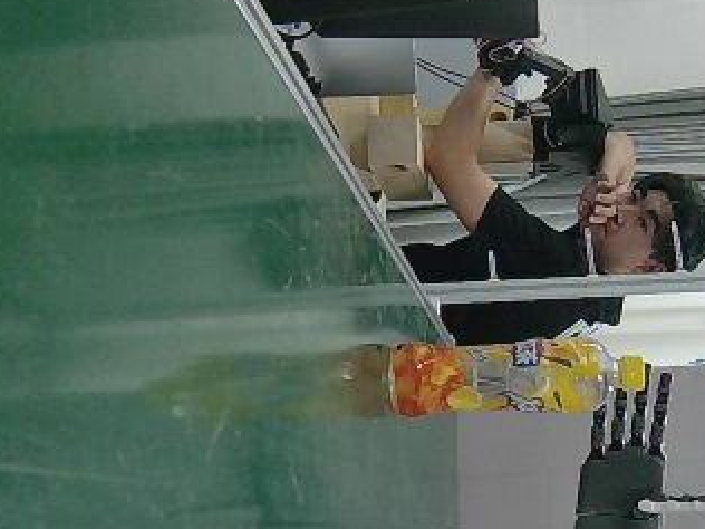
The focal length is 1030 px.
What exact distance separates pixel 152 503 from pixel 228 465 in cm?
8.8

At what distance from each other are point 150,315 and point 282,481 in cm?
18.6

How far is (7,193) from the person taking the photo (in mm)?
288

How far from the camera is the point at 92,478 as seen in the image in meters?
0.322

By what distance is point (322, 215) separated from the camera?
663mm

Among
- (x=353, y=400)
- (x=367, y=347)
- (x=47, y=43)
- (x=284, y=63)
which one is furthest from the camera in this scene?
(x=367, y=347)

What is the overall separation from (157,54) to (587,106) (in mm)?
1670

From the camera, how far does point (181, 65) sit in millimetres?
429

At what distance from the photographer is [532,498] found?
1.631m

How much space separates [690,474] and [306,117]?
1206mm

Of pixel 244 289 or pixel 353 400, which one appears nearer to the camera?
pixel 244 289

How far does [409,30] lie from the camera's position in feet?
4.641

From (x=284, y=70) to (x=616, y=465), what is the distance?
2.597 ft

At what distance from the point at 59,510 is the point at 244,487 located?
17.7 centimetres

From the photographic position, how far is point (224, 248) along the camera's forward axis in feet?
1.526

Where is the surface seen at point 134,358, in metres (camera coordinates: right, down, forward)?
(-0.073, 0.032, 0.360)

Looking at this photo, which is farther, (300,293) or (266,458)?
(300,293)

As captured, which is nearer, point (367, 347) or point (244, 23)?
point (244, 23)

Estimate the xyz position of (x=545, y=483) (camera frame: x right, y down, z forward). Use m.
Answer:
(0.313, 0.356, 1.634)

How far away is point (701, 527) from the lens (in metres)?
1.581

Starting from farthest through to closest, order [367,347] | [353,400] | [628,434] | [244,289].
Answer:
[628,434]
[367,347]
[353,400]
[244,289]

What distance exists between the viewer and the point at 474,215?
6.305ft

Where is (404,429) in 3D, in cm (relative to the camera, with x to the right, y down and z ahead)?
(5.0, 15.9, 98.6)
